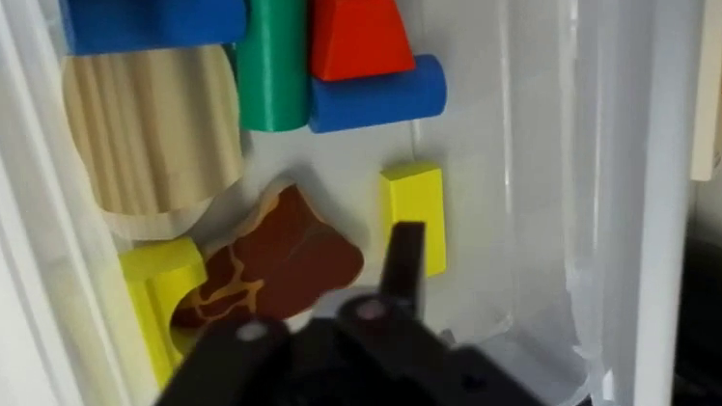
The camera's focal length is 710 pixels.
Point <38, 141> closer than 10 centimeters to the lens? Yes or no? No
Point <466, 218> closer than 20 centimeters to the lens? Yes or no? No
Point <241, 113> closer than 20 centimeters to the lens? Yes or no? No
